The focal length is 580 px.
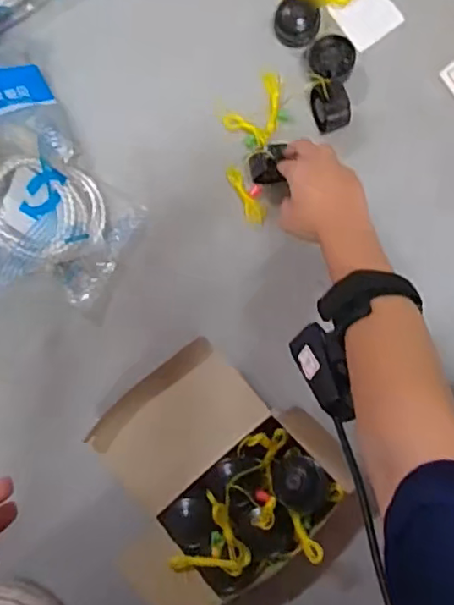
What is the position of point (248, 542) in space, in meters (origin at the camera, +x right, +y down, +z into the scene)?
(0.021, 0.236, 0.575)

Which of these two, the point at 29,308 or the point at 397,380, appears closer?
the point at 397,380

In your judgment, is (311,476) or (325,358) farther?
(311,476)

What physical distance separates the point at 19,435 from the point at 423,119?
0.56 metres

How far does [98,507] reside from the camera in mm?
609

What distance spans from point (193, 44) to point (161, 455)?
1.577 ft

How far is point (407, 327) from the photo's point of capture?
0.36 metres

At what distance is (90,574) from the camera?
0.60m

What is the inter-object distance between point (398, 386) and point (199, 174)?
15.42 inches

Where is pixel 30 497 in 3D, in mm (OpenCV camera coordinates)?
(-208, 205, 609)

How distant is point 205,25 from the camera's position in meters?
0.69

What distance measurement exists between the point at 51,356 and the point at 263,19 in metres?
0.46

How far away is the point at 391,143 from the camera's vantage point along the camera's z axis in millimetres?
617

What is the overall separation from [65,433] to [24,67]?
1.336 feet

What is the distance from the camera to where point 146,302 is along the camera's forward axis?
0.63m

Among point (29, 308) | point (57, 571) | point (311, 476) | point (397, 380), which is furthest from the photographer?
point (29, 308)

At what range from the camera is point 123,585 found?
598 mm

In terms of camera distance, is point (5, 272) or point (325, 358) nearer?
point (325, 358)

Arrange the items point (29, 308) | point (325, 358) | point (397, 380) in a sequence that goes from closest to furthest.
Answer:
point (397, 380) < point (325, 358) < point (29, 308)

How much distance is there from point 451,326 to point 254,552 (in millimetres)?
305

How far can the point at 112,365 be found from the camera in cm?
62.6

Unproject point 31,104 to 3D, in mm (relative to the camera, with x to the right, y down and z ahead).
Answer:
(-213, -216, 620)
